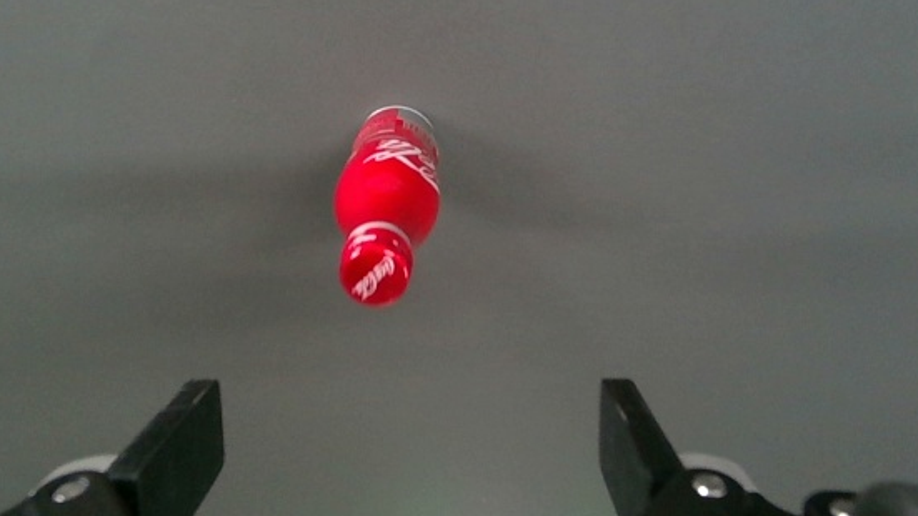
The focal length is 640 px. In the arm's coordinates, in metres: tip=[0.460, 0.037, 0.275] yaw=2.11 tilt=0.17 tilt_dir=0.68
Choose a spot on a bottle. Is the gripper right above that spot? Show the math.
Bottle: pixel (387, 202)
Where the gripper would land: (416, 185)
Error right in the picture ≈ -0.013 m
Error up in the picture ≈ -0.002 m
Picture right, in the arm's axes = (cos(yaw), sin(yaw)) = (cos(2.11), sin(2.11)) = (-0.513, 0.858)
Picture up, in the arm's axes = (-sin(yaw), cos(yaw)) = (-0.858, -0.513)
Move = error right · picture right + error up · picture up = -0.013 · (-0.513, 0.858) + (-0.002) · (-0.858, -0.513) = (0.008, -0.010) m
New position = tip + move = (0.460, 0.037) + (0.008, -0.010) = (0.468, 0.027) m
Distance to move = √(0.008² + (-0.010)²) = 0.013 m
Lined up (within 0.02 m)? 0.013 < 0.02, so yes
